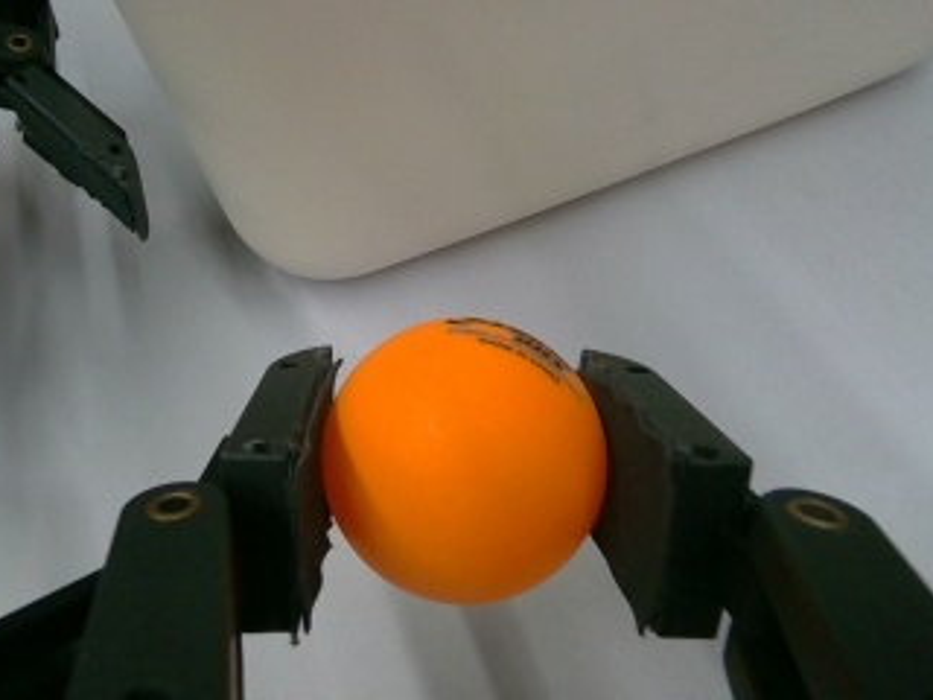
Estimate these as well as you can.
(1) Width across the orange ball, please. Answer in millimeters. Tell me briefly.
Solution: The physical width of the orange ball comes out to 33 millimetres.
(2) Give me the depth of the orange ball. Answer in millimeters. Tell me briefly.
Solution: The orange ball lies at roughly 64 millimetres from the camera.
